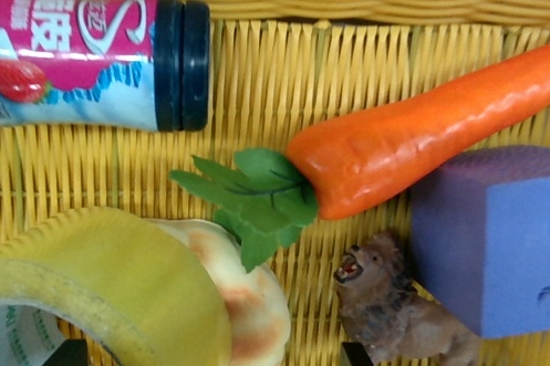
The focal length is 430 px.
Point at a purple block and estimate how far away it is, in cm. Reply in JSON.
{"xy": [510, 232], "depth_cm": 15.5}
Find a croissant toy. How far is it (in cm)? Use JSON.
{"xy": [250, 332], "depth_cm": 18.6}
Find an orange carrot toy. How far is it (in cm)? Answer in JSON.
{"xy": [431, 139], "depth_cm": 16.7}
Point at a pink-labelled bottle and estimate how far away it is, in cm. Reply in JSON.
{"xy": [78, 61], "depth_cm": 13.7}
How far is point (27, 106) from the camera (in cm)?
14.4
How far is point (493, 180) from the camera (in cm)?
15.4
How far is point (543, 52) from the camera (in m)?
0.176
